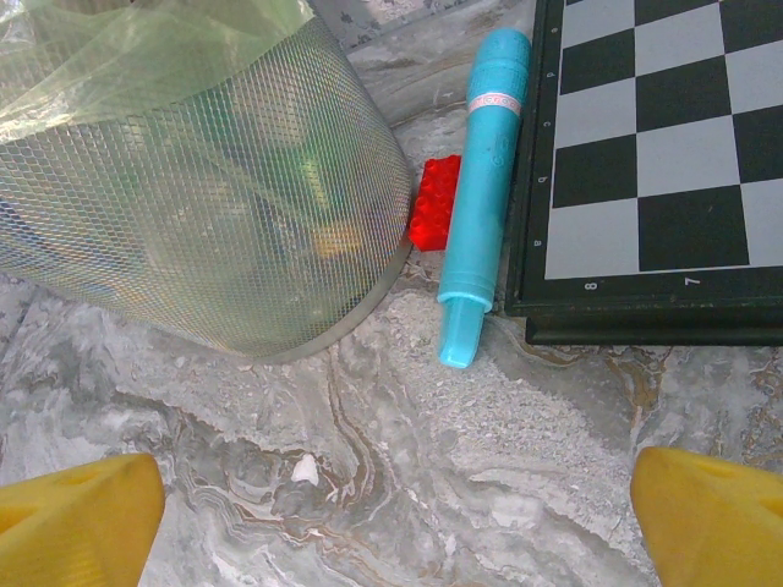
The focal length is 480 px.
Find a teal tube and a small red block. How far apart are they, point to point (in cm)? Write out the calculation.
Teal tube: pixel (483, 184), depth ≈ 28.5 cm
Small red block: pixel (434, 218), depth ≈ 30.7 cm
Offset across the image ≈ 3.2 cm
Depth offset = 30.7 − 28.5 = 2.2 cm
Total distance = √(offset across the image² + depth offset²) = √(3.2² + 2.2²) = 3.9 cm
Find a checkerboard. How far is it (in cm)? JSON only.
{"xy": [649, 147], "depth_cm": 23.2}
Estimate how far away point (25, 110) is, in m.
0.155
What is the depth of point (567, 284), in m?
0.222
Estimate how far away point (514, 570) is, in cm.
21.8
